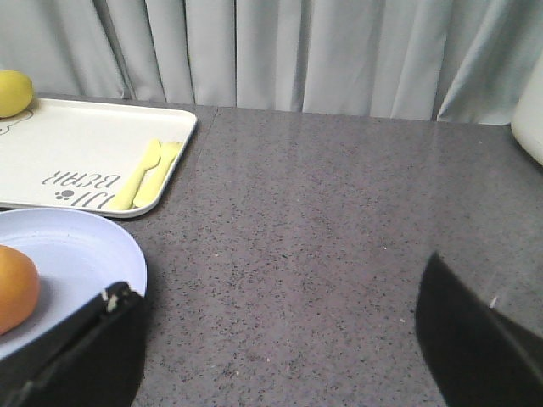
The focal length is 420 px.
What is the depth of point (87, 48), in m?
0.673
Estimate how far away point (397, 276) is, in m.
0.403
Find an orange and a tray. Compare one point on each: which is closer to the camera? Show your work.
Orange: pixel (19, 279), depth ~ 31.6 cm
Tray: pixel (70, 153), depth ~ 55.3 cm
Compare the depths: 31.6 < 55.3
Closer: orange
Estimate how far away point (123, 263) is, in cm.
37.8
